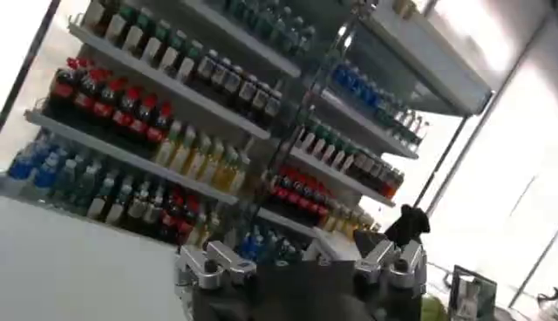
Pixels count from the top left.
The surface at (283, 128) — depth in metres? 1.33 metres
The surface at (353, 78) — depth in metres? 1.58 metres
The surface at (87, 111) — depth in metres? 1.11 metres
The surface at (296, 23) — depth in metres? 1.39 metres
